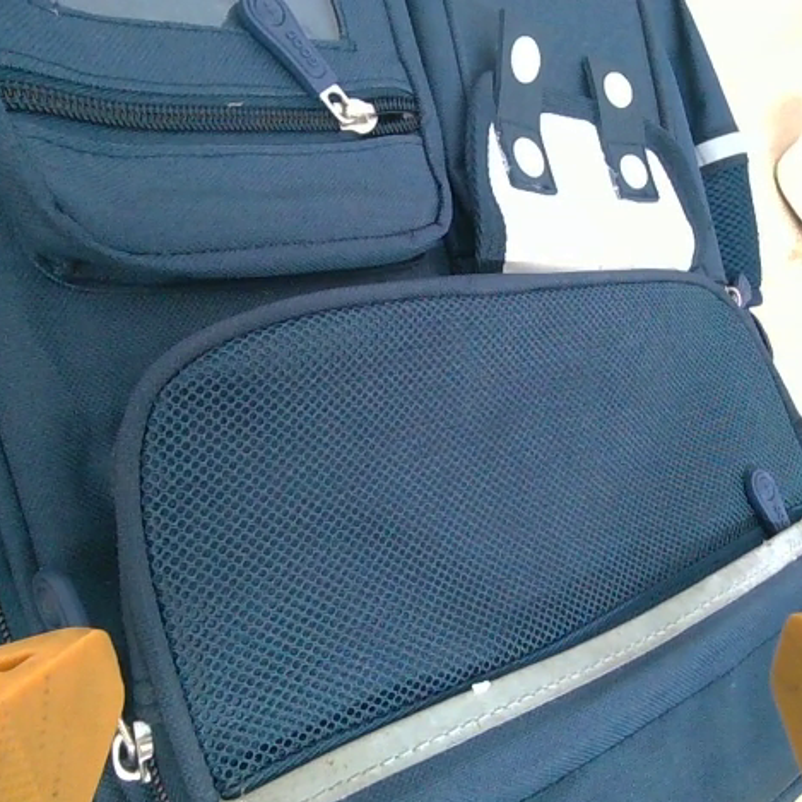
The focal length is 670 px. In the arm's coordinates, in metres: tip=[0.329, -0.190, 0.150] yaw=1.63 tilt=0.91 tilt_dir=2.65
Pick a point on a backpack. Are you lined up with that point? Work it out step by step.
Backpack: pixel (235, 188)
Spot straight below the gripper: (299, 639)
Gap right in the picture ≈ -0.021 m
Gap up in the picture ≈ 0.099 m
Picture right, in the arm's axes = (cos(yaw), sin(yaw)) = (cos(1.63), sin(1.63)) = (-0.059, 0.998)
Picture up, in the arm's axes = (-sin(yaw), cos(yaw)) = (-0.998, -0.059)
Move = gap right * picture right + gap up * picture up = -0.021 * (-0.059, 0.998) + 0.099 * (-0.998, -0.059) = (-0.098, -0.027) m
Goal = tip + move = (0.329, -0.190) + (-0.098, -0.027) = (0.231, -0.217) m
Distance to move = sqrt((-0.098)^2 + (-0.027)^2) = 0.102 m
Lined up (within 0.02 m)? 0.102 >= 0.02, so no
